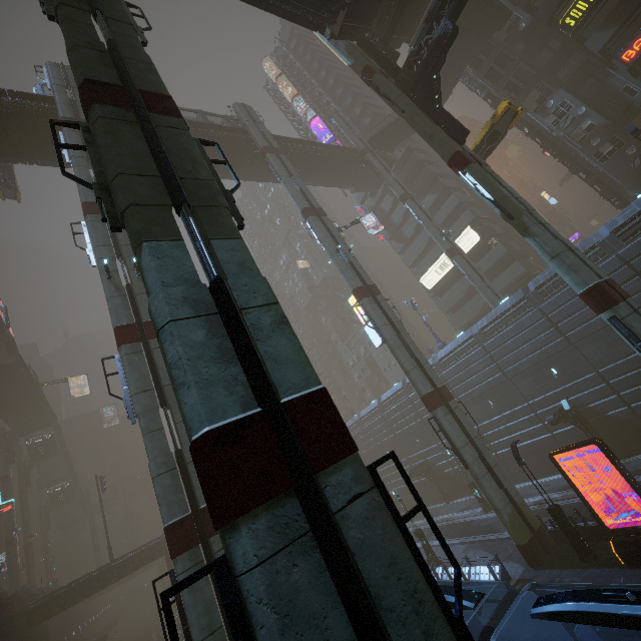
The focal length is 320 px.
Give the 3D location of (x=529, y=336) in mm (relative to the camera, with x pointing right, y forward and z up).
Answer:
(17470, 26812, -1299)

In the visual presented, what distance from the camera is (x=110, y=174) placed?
20.9ft

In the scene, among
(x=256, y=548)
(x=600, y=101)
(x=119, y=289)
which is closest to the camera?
(x=256, y=548)

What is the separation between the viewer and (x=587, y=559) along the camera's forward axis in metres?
15.1

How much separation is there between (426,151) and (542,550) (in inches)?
1920

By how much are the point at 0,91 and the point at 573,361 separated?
47129mm

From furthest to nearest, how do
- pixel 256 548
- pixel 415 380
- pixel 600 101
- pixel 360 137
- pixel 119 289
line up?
pixel 360 137
pixel 600 101
pixel 415 380
pixel 119 289
pixel 256 548

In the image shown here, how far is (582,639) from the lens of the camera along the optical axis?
6.42 m

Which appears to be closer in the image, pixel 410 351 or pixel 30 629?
pixel 410 351

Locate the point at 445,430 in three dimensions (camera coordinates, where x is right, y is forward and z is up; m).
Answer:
(7.72, 19.84, -6.79)

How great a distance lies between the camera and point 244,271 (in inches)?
241

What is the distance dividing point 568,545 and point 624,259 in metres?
18.2

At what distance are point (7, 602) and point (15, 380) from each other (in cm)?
2584

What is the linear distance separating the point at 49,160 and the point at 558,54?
159ft

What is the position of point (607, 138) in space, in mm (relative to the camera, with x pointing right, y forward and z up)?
(25894, 28922, 16404)

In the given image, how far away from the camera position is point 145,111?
7.61 m

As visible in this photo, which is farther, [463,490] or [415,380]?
[463,490]

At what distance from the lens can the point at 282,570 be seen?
11.9ft

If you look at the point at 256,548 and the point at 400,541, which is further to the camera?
the point at 400,541

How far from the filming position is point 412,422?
39125 mm

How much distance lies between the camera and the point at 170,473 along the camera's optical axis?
12672mm

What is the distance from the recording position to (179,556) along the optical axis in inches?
447

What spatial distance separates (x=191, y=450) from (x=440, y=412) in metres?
18.7
